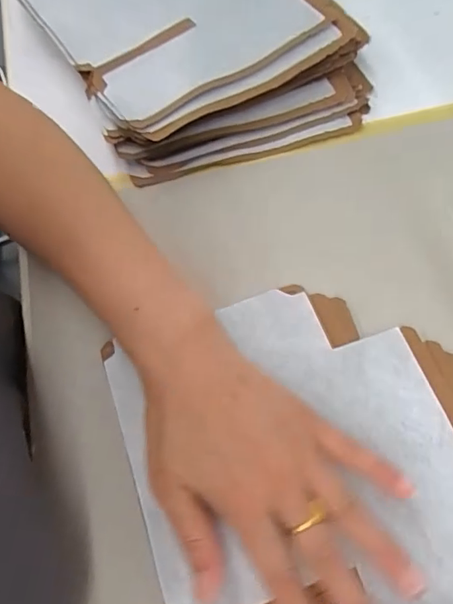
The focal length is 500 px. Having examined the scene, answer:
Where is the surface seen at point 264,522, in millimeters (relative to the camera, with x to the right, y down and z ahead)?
(18, 109, 251)

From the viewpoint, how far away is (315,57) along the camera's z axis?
15.27 inches

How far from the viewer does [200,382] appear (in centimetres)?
25.5

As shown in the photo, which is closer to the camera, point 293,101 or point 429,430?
point 429,430

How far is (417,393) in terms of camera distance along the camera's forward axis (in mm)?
307

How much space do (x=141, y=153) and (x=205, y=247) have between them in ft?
0.31

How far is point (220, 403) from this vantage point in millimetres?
253

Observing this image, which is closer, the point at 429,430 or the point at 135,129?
the point at 429,430

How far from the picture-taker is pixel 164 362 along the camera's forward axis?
258 millimetres

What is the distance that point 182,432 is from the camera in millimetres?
251

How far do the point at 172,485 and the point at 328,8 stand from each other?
389 millimetres

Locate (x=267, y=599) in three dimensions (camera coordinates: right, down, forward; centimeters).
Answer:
(2.1, 15.0, 26.0)

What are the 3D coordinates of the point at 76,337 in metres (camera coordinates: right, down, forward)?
(-0.099, 0.023, 0.326)

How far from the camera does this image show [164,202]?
1.294ft

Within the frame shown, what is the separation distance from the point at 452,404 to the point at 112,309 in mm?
208

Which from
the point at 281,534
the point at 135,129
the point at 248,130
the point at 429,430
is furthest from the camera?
the point at 248,130

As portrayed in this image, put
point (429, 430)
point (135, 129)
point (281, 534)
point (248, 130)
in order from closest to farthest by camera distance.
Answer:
point (281, 534) < point (429, 430) < point (135, 129) < point (248, 130)

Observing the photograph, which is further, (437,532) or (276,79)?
(276,79)

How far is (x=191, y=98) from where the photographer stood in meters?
0.36

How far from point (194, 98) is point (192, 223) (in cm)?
9.7

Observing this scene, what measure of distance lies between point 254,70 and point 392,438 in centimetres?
28.2

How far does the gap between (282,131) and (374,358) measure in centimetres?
20.0

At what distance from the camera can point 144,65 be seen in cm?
44.7
